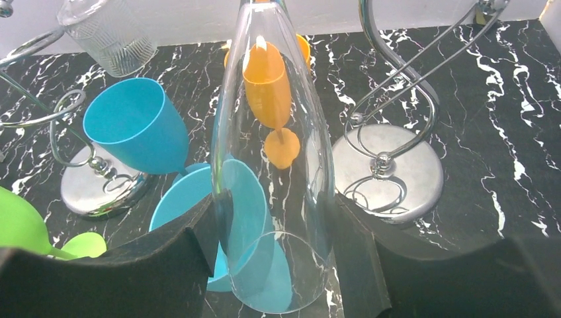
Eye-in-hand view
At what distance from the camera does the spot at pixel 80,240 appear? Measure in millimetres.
392
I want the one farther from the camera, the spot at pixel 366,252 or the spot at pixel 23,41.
spot at pixel 23,41
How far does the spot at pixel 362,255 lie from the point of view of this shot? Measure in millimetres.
86
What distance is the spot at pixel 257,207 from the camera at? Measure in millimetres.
107
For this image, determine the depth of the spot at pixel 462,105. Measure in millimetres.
411
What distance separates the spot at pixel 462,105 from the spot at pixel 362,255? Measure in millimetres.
418
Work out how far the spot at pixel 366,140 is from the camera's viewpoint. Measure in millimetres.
381
